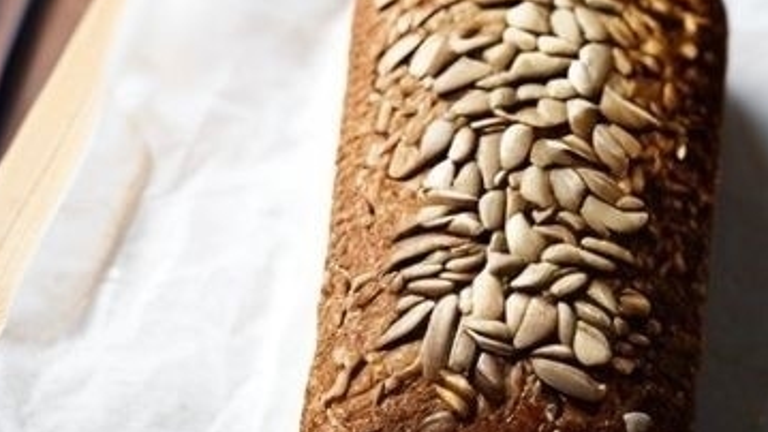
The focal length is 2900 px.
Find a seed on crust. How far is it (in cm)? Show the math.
Position in the image: (567, 379)
Opposite edges: (533, 362), (604, 394)
Size in the image = sqrt((604 - 533)^2 + (394 - 362)^2) = 78 px
True size: about 1.7 cm
Distance from the camera = focal length * true size / size in the image = 2900 * 1.7 / 78 = 63.2 cm
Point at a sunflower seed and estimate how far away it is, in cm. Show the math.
Position in the image: (418, 249)
Opposite edges: (386, 261), (454, 236)
Size in the image = sqrt((454 - 386)^2 + (261 - 236)^2) = 72 px
True size: about 1.6 cm
Distance from the camera = focal length * true size / size in the image = 2900 * 1.6 / 72 = 64.4 cm
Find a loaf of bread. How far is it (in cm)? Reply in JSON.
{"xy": [514, 283], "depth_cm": 63.0}
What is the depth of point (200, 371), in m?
0.669
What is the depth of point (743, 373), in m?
0.693
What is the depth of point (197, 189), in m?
0.700
